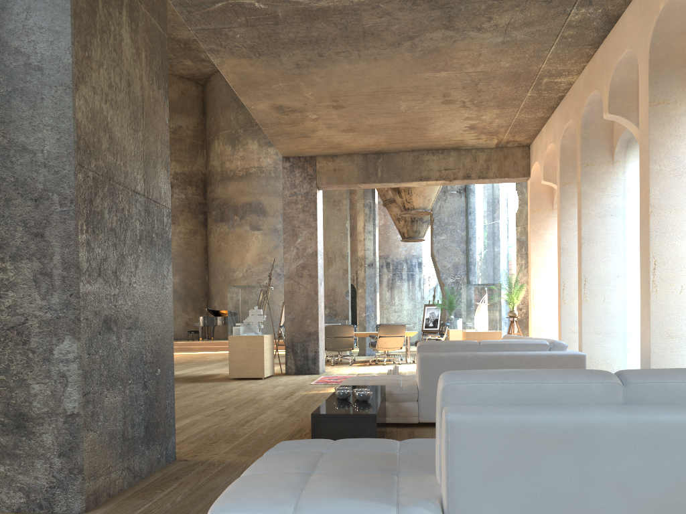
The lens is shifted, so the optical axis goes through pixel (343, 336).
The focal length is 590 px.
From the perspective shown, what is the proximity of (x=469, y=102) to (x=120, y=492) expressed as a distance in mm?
6910

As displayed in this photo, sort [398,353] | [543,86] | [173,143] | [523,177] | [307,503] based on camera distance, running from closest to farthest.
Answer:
[307,503] → [543,86] → [523,177] → [398,353] → [173,143]

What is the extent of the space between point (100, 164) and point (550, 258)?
8510mm

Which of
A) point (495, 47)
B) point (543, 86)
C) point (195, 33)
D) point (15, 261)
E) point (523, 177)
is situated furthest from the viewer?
point (523, 177)

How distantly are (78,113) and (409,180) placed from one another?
7.97 meters

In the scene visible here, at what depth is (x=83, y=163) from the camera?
2.79m

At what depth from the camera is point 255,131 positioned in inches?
947

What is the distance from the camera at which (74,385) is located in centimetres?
274

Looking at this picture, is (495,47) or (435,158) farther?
(435,158)

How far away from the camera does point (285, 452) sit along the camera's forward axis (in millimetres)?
2339

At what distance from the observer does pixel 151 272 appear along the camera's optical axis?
3.53 metres

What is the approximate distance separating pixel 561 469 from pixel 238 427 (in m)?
3.77

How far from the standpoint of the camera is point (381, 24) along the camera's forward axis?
5.85 meters

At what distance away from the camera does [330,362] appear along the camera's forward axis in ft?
45.4

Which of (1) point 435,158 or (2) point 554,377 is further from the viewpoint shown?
(1) point 435,158

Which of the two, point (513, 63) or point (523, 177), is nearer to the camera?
point (513, 63)

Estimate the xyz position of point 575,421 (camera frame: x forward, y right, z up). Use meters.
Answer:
(1.59, 0.63, -0.23)

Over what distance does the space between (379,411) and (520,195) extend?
472 inches

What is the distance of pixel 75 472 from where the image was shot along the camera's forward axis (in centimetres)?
275

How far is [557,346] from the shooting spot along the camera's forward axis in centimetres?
490

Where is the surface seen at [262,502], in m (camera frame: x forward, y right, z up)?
(1.71, -0.23, -0.48)

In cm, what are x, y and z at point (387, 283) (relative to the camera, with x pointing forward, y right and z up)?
(2360, 179, 213)

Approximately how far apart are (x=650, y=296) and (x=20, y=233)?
4858mm
